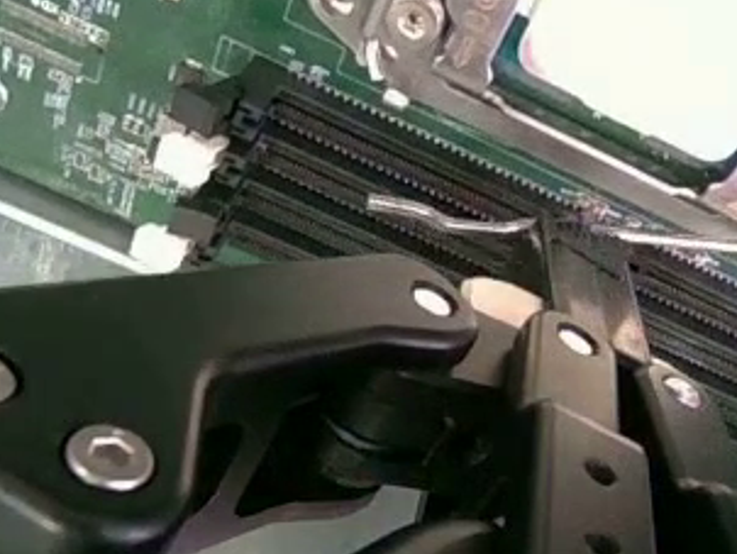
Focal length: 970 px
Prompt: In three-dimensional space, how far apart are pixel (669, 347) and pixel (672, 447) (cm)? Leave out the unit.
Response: 7.5

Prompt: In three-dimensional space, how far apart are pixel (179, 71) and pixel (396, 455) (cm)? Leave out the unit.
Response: 8.8

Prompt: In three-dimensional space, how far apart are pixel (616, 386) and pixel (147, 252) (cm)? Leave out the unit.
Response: 8.9

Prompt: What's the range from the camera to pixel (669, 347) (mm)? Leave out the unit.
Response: 181

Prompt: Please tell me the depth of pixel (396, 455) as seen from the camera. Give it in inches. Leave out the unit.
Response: 4.5

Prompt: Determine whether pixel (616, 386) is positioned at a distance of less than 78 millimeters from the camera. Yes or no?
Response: No

